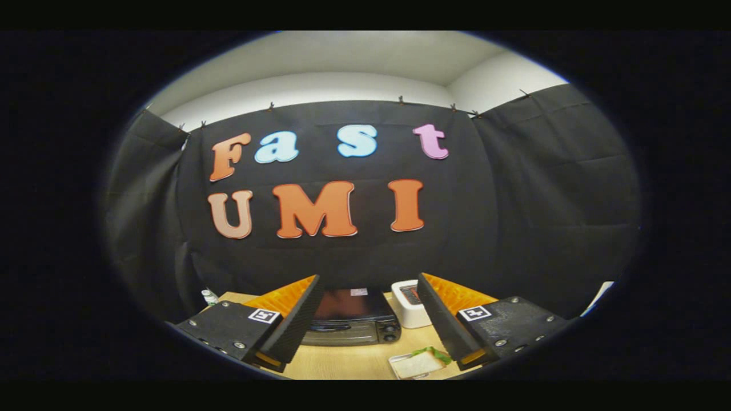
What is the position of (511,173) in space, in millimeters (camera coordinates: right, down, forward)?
(817, -261, 832)

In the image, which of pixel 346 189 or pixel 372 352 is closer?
pixel 372 352

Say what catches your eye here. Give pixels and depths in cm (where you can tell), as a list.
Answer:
- food (423, 362)
- small bottle (209, 295)
- toaster oven (350, 320): 38.0 cm
- white box-shaped appliance (409, 311): 44.4 cm
- light wooden table (342, 362)
- small pale tray (394, 360)

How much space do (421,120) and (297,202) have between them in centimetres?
80.9

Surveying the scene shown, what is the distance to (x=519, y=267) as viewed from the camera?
76.4 centimetres

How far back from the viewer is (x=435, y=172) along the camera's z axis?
2.892 feet

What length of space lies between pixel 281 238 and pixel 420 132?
3.062 feet

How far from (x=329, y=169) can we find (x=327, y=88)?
2.602 feet

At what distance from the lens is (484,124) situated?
36.79 inches

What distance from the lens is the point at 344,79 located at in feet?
3.38

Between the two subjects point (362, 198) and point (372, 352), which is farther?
point (362, 198)

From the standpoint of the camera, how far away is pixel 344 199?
2.696ft

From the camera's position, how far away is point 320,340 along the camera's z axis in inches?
14.44

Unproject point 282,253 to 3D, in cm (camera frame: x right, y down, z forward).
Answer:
(-40.8, 21.5, 79.1)

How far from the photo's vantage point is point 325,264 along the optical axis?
0.81 metres

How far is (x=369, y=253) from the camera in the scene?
0.83m

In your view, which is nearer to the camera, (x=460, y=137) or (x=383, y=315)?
(x=383, y=315)

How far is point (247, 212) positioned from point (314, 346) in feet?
2.42
